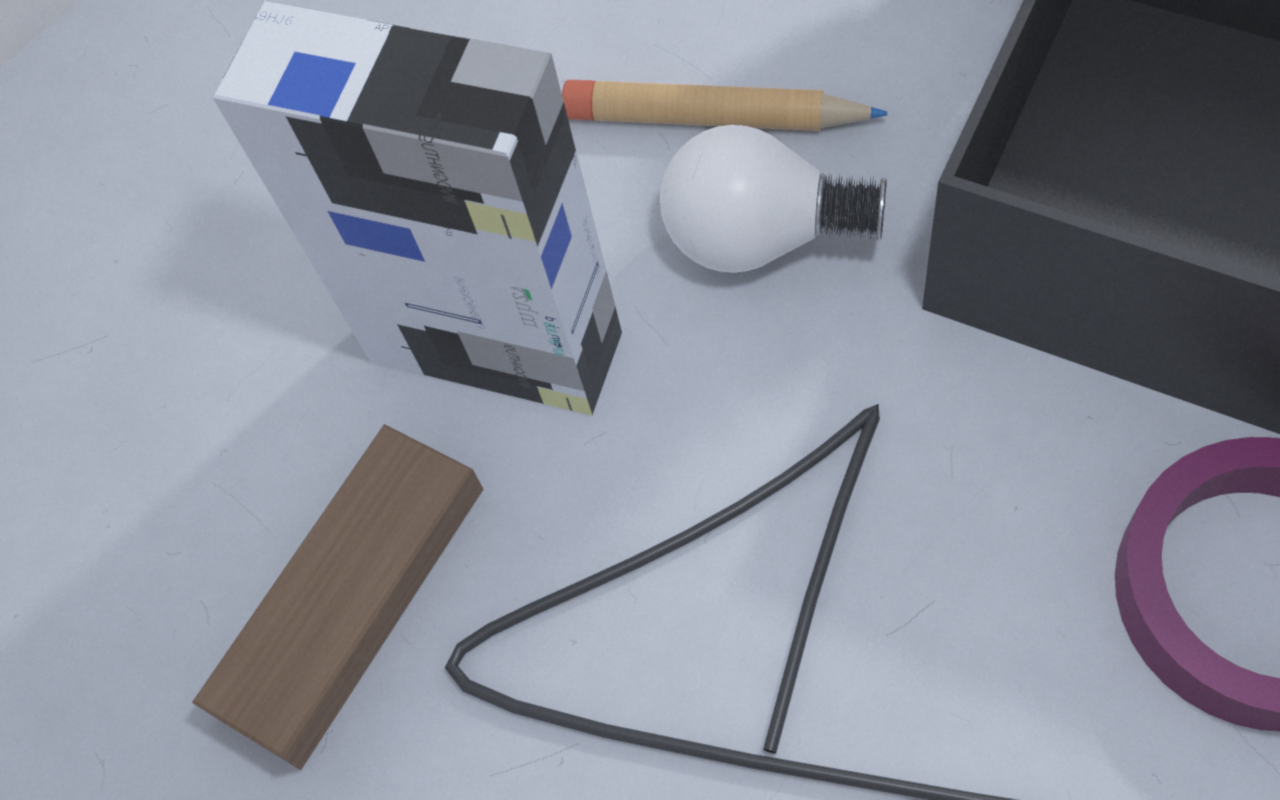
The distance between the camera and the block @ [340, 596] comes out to 20.6 inches.
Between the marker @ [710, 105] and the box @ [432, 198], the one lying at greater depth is the marker.
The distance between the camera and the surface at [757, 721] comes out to 20.1 inches.
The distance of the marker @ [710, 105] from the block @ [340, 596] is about 10.1 inches.
